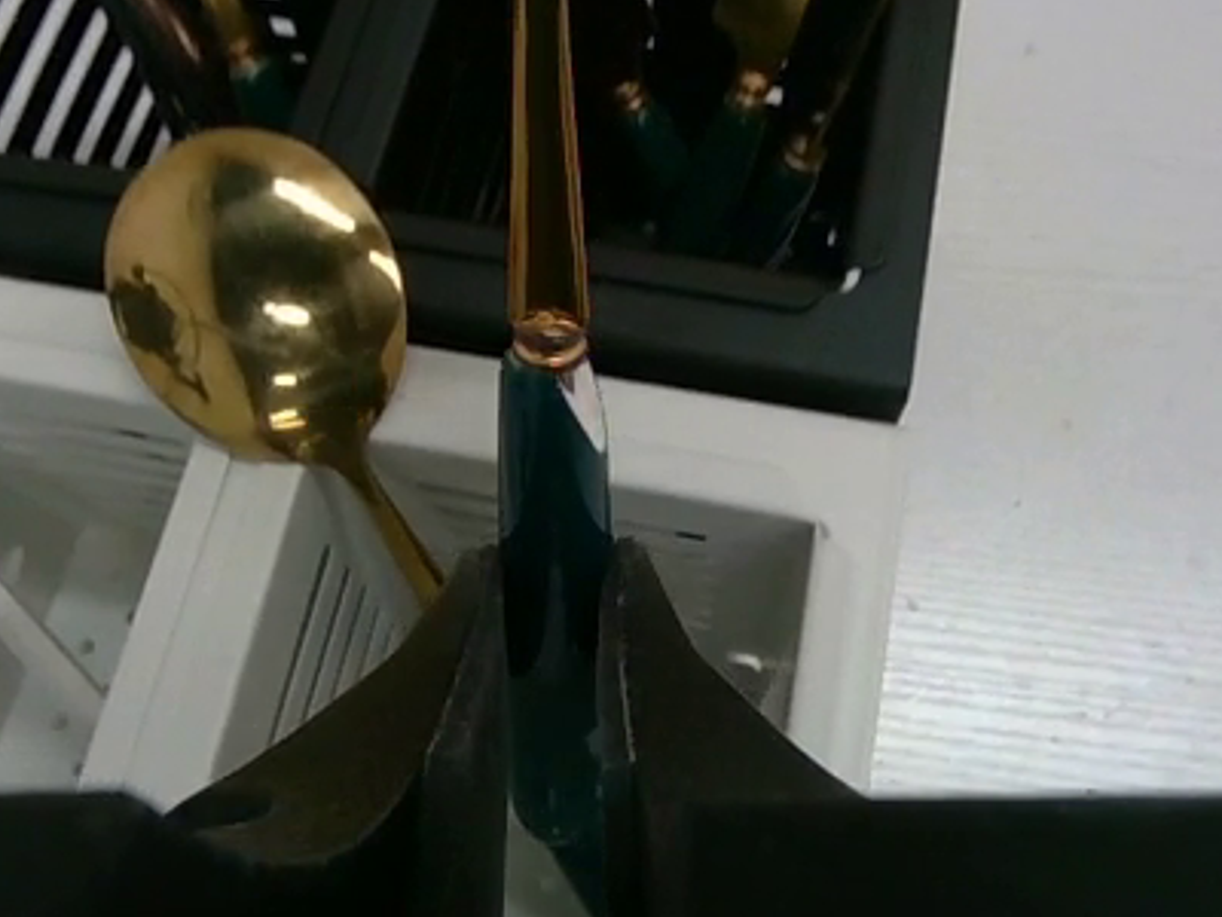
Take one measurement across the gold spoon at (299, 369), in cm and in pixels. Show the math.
Physical size ≈ 3.6 cm
Edge pixels: (236, 452), (392, 248)
Size in the image = sqrt((392 - 236)^2 + (452 - 248)^2) = 257 px
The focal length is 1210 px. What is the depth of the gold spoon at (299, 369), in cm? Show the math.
Depth = focal length * physical size / size in the image = 1210 * 3.6 / 257 = 16.9 cm
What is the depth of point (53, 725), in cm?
27.1
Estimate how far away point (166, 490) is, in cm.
22.9
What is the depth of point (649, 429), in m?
0.17
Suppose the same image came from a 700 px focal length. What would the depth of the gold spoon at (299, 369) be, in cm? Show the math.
Depth = focal length * physical size / size in the image = 700 * 3.6 / 257 = 9.8 cm
